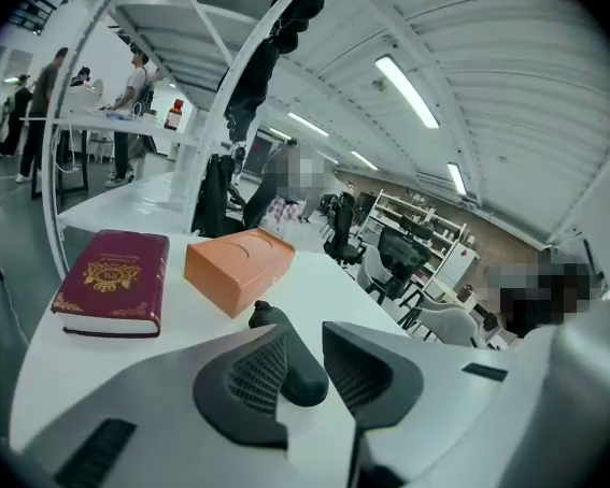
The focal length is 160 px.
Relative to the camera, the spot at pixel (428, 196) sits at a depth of 4.422 metres.
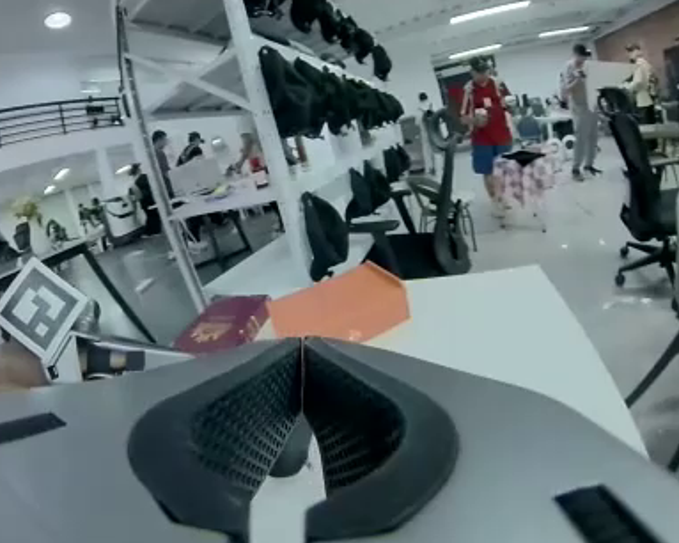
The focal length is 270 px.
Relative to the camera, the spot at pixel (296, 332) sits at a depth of 0.455 metres.
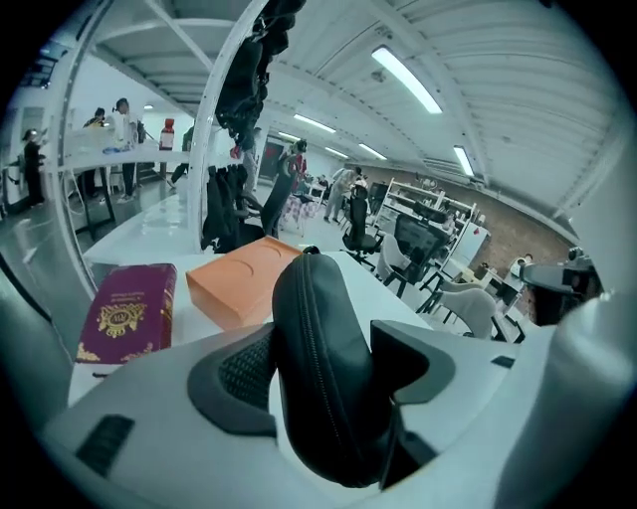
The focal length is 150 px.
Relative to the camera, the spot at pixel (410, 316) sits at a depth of 0.403 metres.
